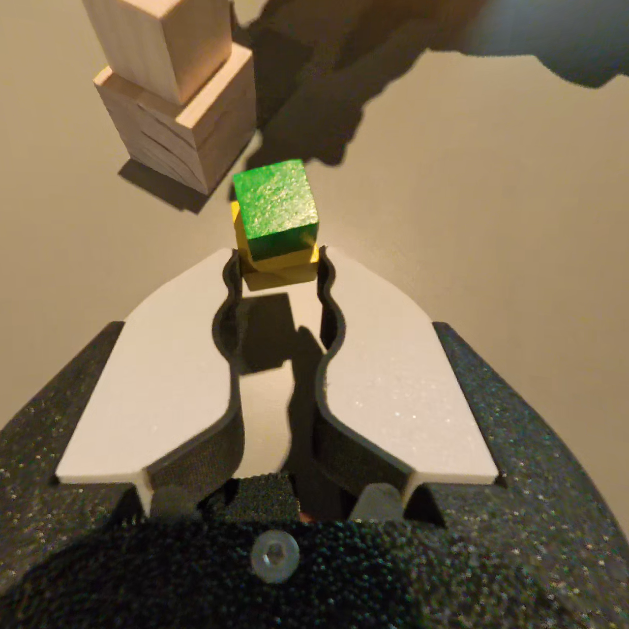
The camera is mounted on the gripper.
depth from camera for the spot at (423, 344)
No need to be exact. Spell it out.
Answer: ninety-three millimetres
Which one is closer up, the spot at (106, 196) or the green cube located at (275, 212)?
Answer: the green cube located at (275, 212)
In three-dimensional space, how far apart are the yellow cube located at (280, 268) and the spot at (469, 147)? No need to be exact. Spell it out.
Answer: one hundred sixty-nine millimetres
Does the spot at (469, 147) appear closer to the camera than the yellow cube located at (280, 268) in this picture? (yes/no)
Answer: no
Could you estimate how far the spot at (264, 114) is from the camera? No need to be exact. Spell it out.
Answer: two hundred twenty-two millimetres
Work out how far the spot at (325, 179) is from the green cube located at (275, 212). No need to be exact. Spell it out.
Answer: one hundred twenty-one millimetres
